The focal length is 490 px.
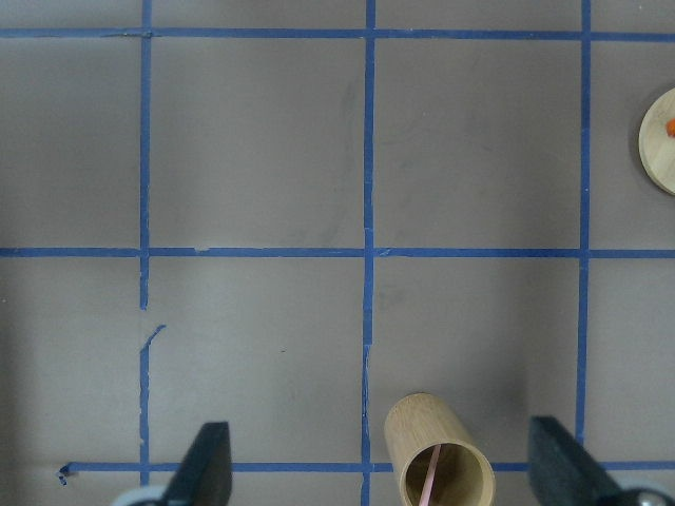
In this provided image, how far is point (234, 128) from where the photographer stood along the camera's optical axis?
0.529 meters

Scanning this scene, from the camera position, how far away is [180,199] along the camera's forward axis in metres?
0.531

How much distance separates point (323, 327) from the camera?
21.14 inches

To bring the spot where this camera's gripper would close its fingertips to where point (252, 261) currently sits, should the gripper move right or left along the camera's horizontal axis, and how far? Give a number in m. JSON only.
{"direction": "left", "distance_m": 0.107}

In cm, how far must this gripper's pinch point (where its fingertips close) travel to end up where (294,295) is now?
38.0

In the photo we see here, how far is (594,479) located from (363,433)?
45.6cm

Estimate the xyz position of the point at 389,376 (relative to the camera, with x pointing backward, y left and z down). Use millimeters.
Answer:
(-539, -55, 136)

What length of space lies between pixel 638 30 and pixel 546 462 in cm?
56.4

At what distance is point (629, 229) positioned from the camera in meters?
0.536

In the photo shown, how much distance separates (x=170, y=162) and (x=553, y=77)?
1.390 ft

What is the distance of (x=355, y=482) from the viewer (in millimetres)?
542

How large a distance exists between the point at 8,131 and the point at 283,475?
480 millimetres

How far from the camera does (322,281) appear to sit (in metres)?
0.535

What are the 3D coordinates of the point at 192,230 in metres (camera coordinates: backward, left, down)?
(-0.532, 0.160, -0.025)

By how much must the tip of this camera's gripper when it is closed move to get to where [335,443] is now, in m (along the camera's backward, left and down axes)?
(-0.381, 0.016, 0.152)

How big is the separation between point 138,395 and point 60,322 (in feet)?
0.384

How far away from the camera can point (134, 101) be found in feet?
1.729

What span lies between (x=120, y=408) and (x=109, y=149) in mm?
283

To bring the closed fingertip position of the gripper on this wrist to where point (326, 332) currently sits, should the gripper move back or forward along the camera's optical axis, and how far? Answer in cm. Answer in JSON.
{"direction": "forward", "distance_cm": 37.7}

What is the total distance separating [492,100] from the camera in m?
0.530

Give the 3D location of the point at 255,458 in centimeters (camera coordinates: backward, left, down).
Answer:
(-54.1, 9.3, 22.6)

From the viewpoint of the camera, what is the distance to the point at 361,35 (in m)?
0.527
